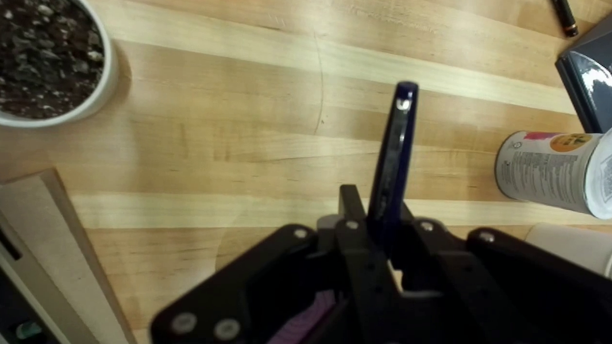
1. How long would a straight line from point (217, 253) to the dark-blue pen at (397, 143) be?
It's about 0.204 meters.
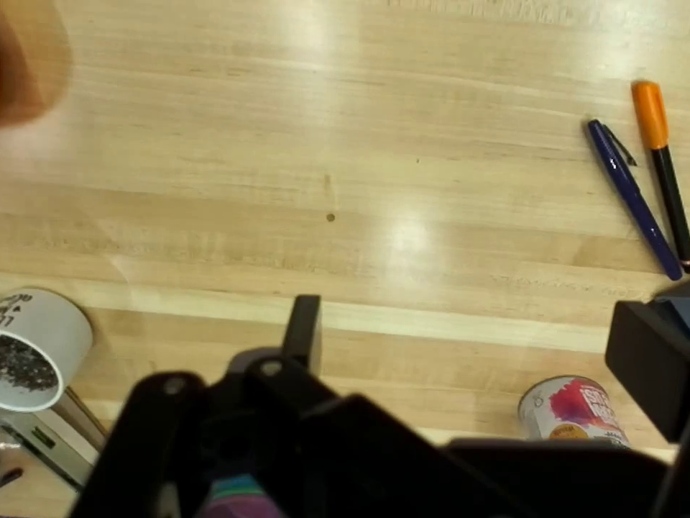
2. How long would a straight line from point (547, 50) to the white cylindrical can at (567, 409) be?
It's about 0.263 meters.
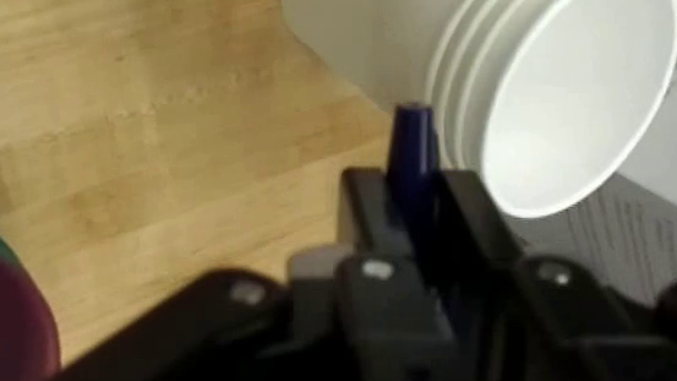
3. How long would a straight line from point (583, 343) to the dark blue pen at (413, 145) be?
It's about 0.063 meters.
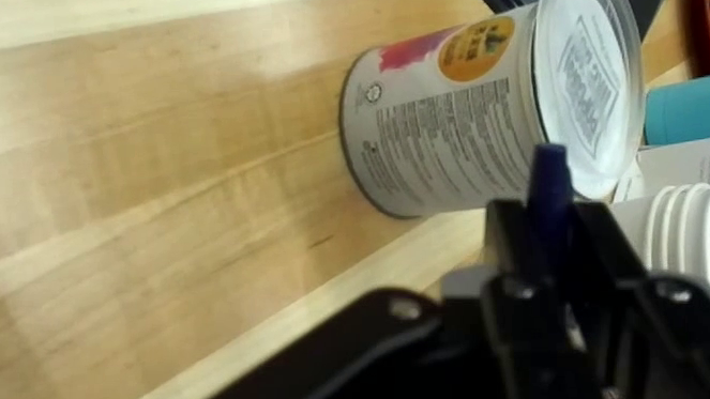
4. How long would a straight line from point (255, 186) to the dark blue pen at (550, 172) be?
It's about 0.138 meters.
